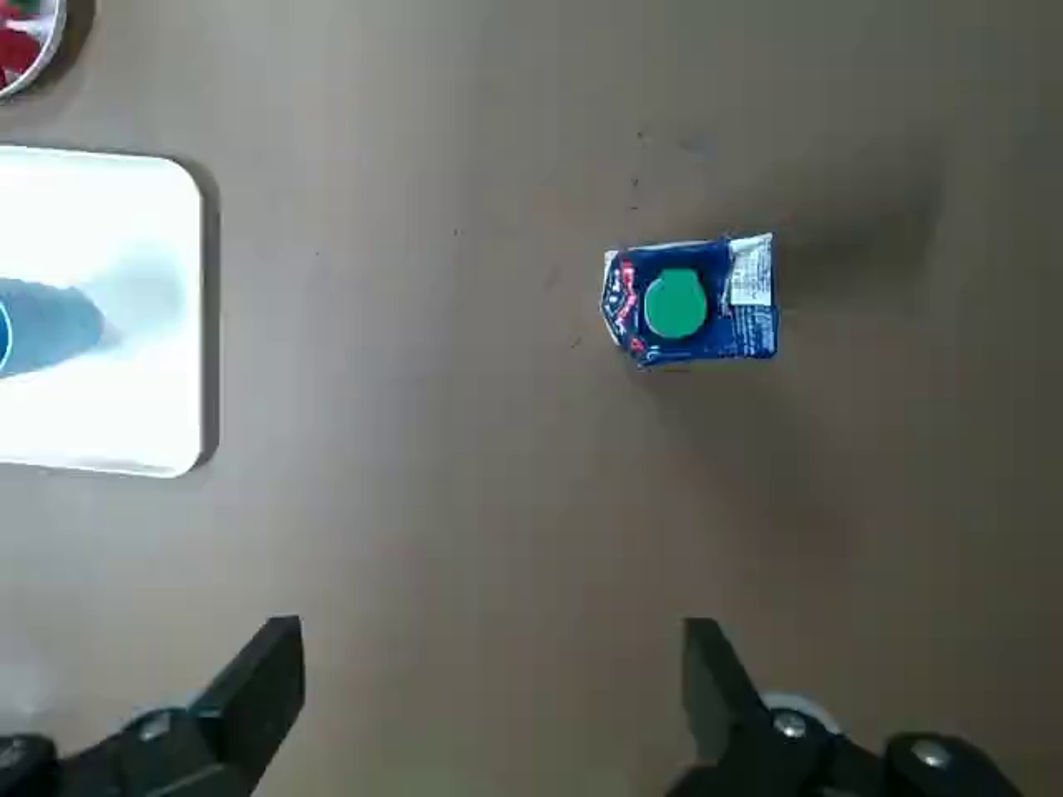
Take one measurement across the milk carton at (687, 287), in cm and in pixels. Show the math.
Real span ≈ 6.1 cm
Edges: (684, 243), (694, 359)
Span in pixels = √((694 − 684)² + (359 − 243)²) = 116 px
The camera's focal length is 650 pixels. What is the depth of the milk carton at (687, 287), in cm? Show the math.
Distance from the camera = focal length × real span / span in pixels = 650 × 6.1 / 116 = 34.2 cm
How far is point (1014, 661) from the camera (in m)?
0.56
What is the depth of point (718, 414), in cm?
53.5
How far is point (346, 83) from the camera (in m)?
0.51
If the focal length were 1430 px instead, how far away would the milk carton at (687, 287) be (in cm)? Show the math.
Distance from the camera = focal length × real span / span in pixels = 1430 × 6.1 / 116 = 75.2 cm
